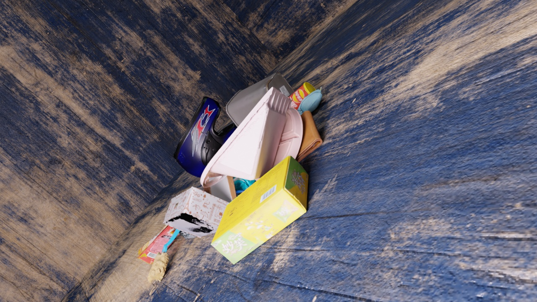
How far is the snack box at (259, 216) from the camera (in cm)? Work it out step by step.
Edge pixels: (214, 248), (307, 174)
Actual size ≈ 25.3 cm
Size in pixels = √((307 - 214)² + (248 - 174)²) = 119 px
Focal length ≈ 380 px
Distance = focal length · actual size / size in pixels = 380 · 25.3 / 119 = 80.8 cm
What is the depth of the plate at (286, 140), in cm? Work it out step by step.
Edge pixels: (290, 107), (274, 165)
Actual size ≈ 16.5 cm
Size in pixels = √((290 - 274)² + (165 - 107)²) = 60 px
Distance = focal length · actual size / size in pixels = 380 · 16.5 / 60 = 104.5 cm
